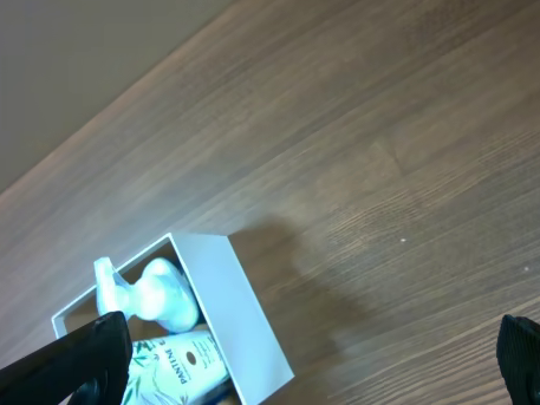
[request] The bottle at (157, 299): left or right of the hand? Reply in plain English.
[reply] Relative to the end effector, the bottle at (157, 299) falls on the left.
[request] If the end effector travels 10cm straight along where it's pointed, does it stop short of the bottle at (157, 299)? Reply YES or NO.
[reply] YES
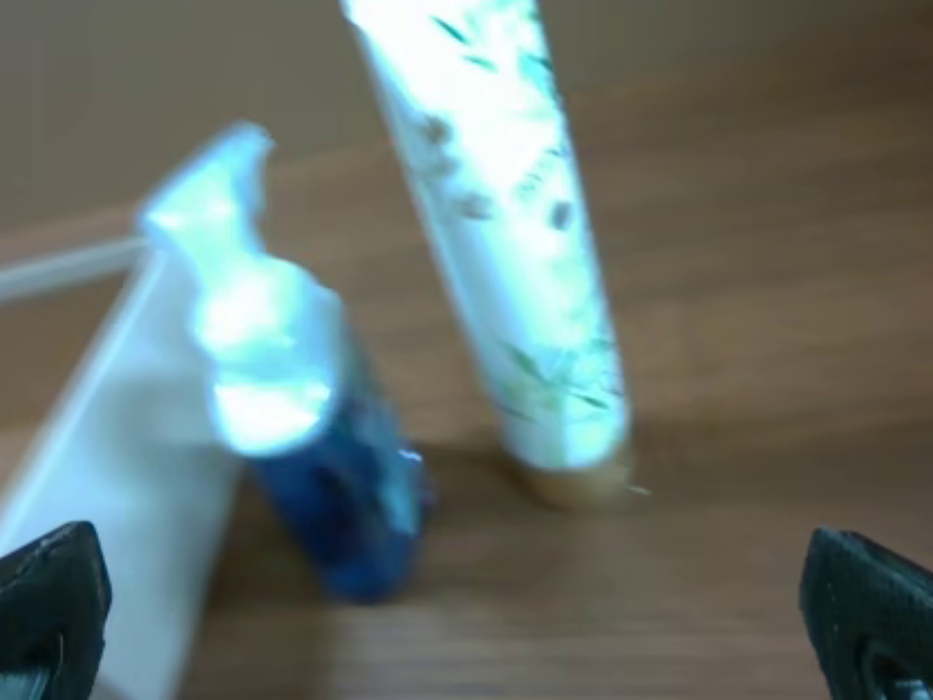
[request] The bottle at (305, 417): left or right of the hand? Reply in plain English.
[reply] Relative to the end effector, the bottle at (305, 417) falls on the left.
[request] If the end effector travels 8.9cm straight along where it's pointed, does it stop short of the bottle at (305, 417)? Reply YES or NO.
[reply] YES
